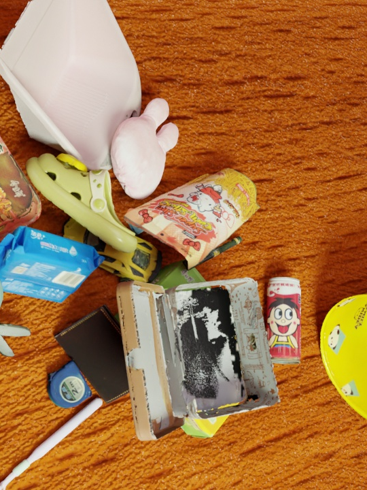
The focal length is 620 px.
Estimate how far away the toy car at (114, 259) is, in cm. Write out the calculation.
Edge pixels: (63, 236), (161, 263)
Real size ≈ 14.8 cm
Apparent size = sqrt((161 - 63)^2 + (263 - 236)^2) = 102 px
Depth = focal length * real size / apparent size = 620 * 14.8 / 102 = 90.0 cm
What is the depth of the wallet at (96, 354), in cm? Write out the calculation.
Edge pixels: (74, 322), (127, 394)
Real size ≈ 12.0 cm
Apparent size = sqrt((127 - 74)^2 + (394 - 322)^2) = 89 px
Depth = focal length * real size / apparent size = 620 * 12.0 / 89 = 83.6 cm
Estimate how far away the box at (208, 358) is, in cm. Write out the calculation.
Edge pixels: (126, 281), (157, 439)
Real size ≈ 20.4 cm
Apparent size = sqrt((157 - 126)^2 + (439 - 281)^2) = 161 px
Depth = focal length * real size / apparent size = 620 * 20.4 / 161 = 78.6 cm
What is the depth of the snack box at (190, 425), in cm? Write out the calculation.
Edge pixels: (175, 261), (210, 437)
Real size ≈ 26.0 cm
Apparent size = sqrt((210 - 175)^2 + (437 - 261)^2) = 179 px
Depth = focal length * real size / apparent size = 620 * 26.0 / 179 = 90.1 cm
